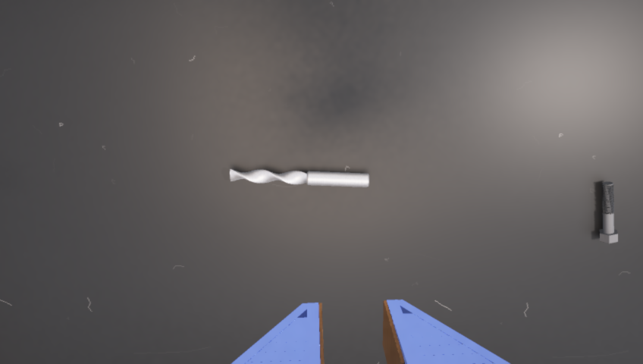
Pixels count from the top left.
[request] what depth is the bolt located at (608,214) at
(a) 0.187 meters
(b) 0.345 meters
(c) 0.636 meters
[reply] (b) 0.345 meters
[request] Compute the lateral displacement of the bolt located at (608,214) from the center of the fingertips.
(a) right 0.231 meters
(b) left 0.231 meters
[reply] (a) right 0.231 meters
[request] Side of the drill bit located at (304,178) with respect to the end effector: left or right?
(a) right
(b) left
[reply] (b) left
